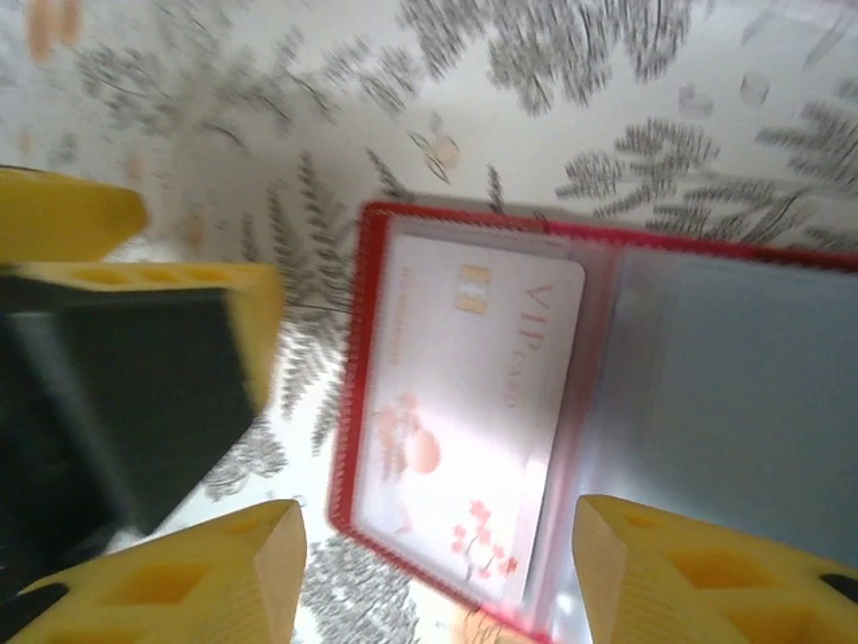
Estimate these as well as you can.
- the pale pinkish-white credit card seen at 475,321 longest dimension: 10cm
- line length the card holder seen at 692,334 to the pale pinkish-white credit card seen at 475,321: 5cm
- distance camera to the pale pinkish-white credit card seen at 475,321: 14cm
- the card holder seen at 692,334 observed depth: 11cm
